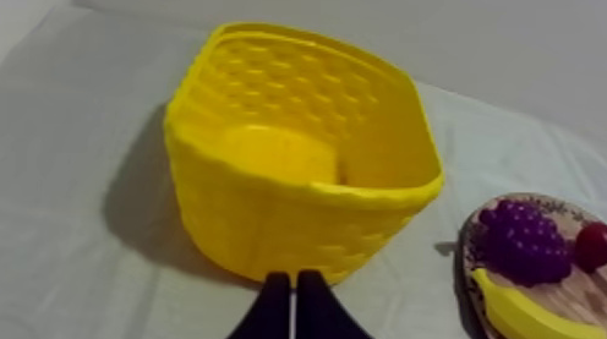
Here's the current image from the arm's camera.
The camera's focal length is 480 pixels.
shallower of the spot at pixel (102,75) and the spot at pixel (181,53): The spot at pixel (102,75).
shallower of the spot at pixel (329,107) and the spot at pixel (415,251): The spot at pixel (415,251).
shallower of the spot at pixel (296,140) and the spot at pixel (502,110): The spot at pixel (296,140).
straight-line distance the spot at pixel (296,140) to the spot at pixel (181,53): 220 millimeters.
